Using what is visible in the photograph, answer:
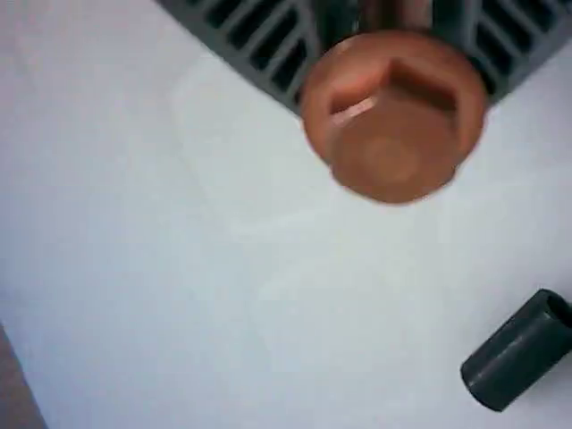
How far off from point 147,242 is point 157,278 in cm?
2.0

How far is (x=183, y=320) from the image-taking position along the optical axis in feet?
0.70

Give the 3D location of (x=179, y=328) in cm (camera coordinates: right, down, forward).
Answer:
(-5.1, 6.2, 21.2)

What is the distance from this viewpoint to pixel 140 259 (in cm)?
21.3

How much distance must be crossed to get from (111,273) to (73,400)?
6.1 centimetres

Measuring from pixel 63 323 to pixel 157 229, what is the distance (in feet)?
0.21

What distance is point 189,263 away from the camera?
0.721 ft

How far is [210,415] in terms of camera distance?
210 mm

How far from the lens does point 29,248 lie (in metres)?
0.20

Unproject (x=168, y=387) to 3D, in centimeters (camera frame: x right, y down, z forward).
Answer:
(-5.4, 9.0, 20.6)

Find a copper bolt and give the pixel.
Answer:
(392, 115)

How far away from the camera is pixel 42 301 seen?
19.6cm

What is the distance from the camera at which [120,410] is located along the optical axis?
198mm

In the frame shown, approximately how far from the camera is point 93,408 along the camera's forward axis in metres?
0.20
